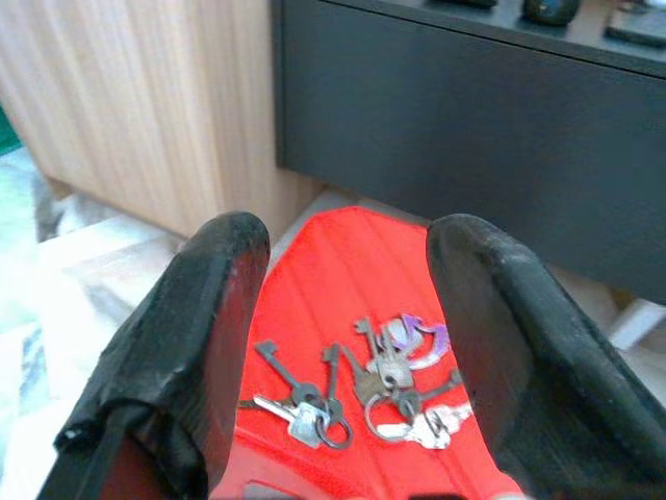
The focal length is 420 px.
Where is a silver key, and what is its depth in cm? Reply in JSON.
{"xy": [302, 417], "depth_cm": 28.0}
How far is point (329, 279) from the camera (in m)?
0.376
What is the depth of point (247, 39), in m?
0.659
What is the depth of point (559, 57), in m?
0.541
